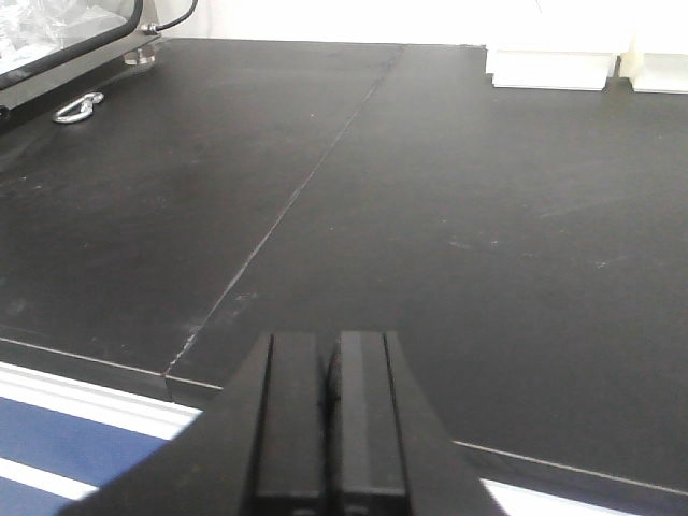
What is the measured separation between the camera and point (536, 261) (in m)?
0.38

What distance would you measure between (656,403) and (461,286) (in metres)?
0.13

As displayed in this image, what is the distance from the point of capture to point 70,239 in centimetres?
44.5

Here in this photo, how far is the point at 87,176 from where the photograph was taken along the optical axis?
1.789ft

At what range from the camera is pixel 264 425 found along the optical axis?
0.277 feet

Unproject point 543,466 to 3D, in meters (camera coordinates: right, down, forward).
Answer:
(0.099, 0.109, 0.251)

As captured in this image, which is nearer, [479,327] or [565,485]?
[565,485]

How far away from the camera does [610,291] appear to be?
344 mm

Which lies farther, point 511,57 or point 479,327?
point 511,57

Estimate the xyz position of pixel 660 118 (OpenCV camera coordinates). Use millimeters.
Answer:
(350, -123, 569)

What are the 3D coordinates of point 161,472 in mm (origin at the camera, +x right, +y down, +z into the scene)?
(-22, 30, 68)

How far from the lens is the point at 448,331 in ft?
1.06

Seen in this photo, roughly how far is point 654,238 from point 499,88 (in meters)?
0.35

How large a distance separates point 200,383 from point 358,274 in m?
0.13

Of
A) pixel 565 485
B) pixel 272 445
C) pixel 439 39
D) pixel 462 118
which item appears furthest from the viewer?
pixel 439 39

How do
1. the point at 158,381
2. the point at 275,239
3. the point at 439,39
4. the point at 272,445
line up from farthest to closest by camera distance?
the point at 439,39 → the point at 275,239 → the point at 158,381 → the point at 272,445

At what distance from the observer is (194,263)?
15.93 inches

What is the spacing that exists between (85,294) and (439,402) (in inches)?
10.15

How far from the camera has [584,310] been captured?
33.2 centimetres

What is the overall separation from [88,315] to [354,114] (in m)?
0.40

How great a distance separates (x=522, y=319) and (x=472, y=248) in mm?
79

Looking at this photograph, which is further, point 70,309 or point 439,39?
point 439,39

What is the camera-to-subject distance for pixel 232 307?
0.36m
